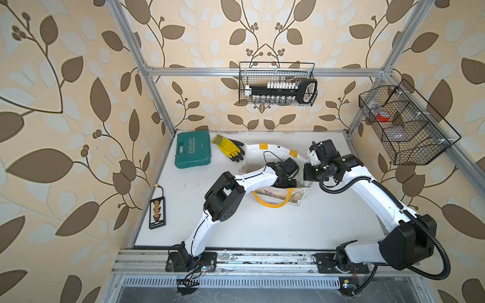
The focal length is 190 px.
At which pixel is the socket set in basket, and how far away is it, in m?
(304, 90), 0.850 m
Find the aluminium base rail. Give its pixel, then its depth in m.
(130, 262), 0.766 m
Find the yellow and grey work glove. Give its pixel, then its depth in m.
(232, 148), 1.109 m
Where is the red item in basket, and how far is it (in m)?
(382, 117), 0.820 m
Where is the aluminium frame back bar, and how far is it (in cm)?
(238, 72), 90.7 cm
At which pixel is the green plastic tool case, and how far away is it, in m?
(192, 148), 1.075 m
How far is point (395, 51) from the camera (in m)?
0.84
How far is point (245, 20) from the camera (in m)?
0.78
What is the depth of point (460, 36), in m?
0.61
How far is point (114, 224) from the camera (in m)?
0.76
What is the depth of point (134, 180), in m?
0.88
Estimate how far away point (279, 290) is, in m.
0.70
